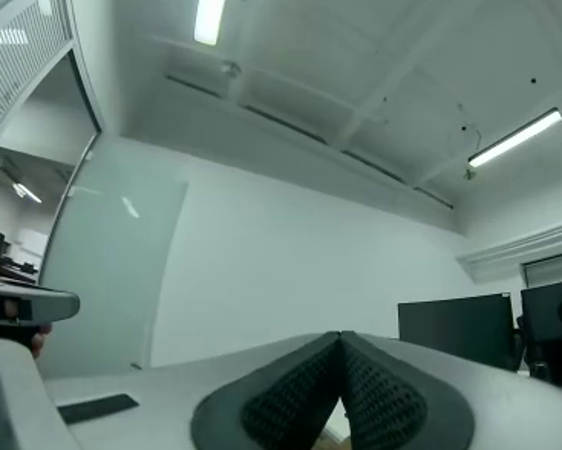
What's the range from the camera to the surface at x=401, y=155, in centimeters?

Looks like 310.5 centimeters.

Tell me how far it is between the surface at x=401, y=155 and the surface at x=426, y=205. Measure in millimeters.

Estimated: 1077 millimeters.

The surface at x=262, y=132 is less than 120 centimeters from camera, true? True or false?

False.

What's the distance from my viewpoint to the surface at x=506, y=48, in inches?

It's about 47.4 inches away.

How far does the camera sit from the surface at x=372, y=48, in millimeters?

The surface at x=372, y=48 sits about 1823 millimeters away.

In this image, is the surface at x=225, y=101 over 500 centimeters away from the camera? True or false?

False.

